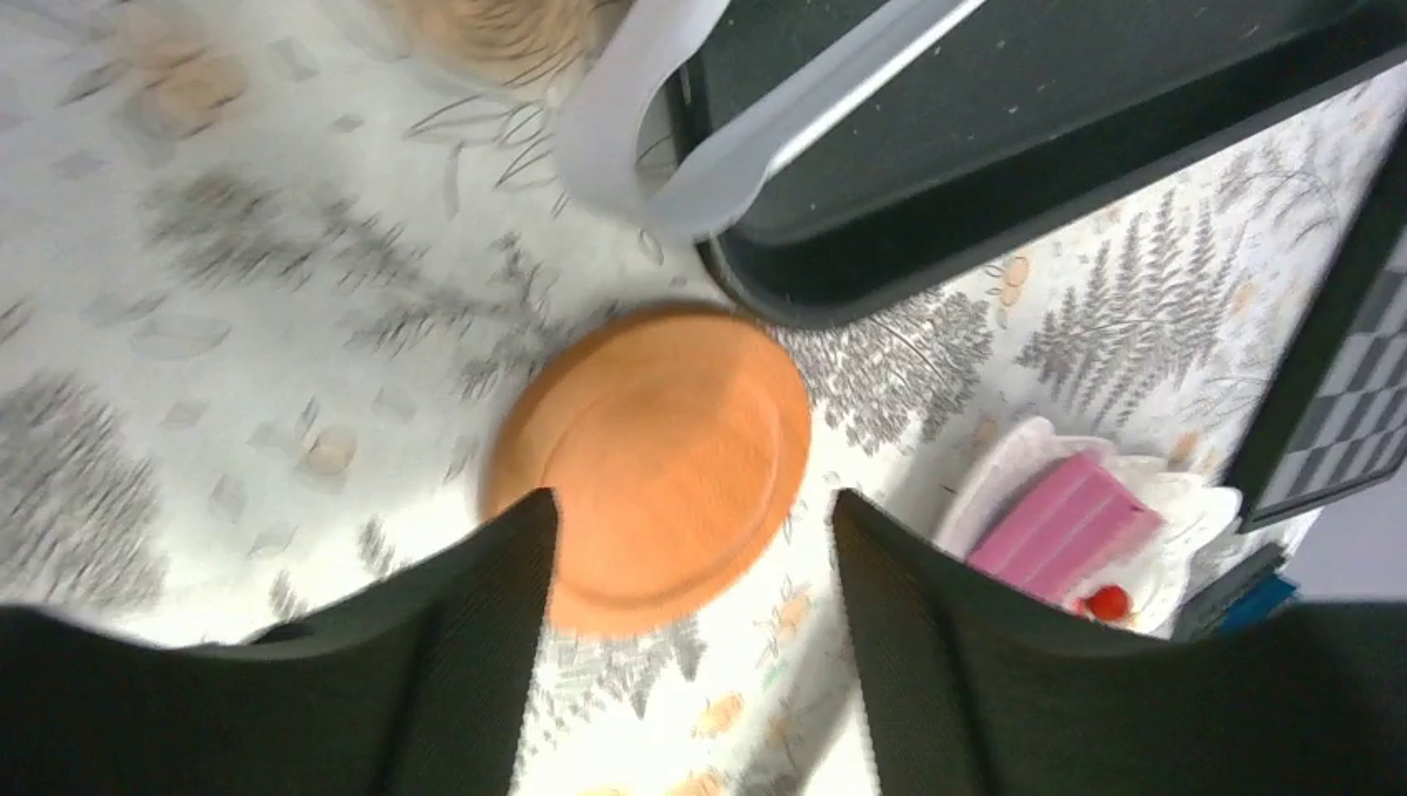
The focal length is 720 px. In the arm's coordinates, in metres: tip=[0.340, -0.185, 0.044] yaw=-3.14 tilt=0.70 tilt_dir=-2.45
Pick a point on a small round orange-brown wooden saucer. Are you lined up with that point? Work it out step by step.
Small round orange-brown wooden saucer: at (657, 423)
Where the gripper would land if lowered straight down: (637, 444)
Gap right in the picture ≈ 0.006 m
Gap up in the picture ≈ 0.004 m
Picture right, in the arm's axes = (cos(yaw), sin(yaw)) = (cos(-3.14), sin(-3.14)) = (-1.000, -0.002)
Picture up, in the arm's axes = (-sin(yaw), cos(yaw)) = (0.002, -1.000)
Move = gap right * picture right + gap up * picture up = 0.006 * (-1.000, -0.002) + 0.004 * (0.002, -1.000) = (-0.006, -0.004) m
New position = tip + move = (0.340, -0.185) + (-0.006, -0.004) = (0.334, -0.189) m
Distance to move = sqrt((-0.006)^2 + (-0.004)^2) = 0.007 m
Lined up (within 0.02 m)? 0.007 < 0.02, so yes
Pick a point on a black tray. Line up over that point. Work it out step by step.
Black tray: at (1077, 95)
Where the gripper would land if lowered straight down: (637, 444)
Gap right in the picture ≈ 0.151 m
Gap up in the picture ≈ 0.074 m
Picture right, in the arm's axes = (cos(yaw), sin(yaw)) = (cos(-3.14), sin(-3.14)) = (-1.000, -0.002)
Picture up, in the arm's axes = (-sin(yaw), cos(yaw)) = (0.002, -1.000)
Move = gap right * picture right + gap up * picture up = 0.151 * (-1.000, -0.002) + 0.074 * (0.002, -1.000) = (-0.151, -0.074) m
New position = tip + move = (0.340, -0.185) + (-0.151, -0.074) = (0.189, -0.259) m
Distance to move = sqrt((-0.151)^2 + (-0.074)^2) = 0.168 m
Already lined up (within 0.02 m)? 0.168 >= 0.02, so no
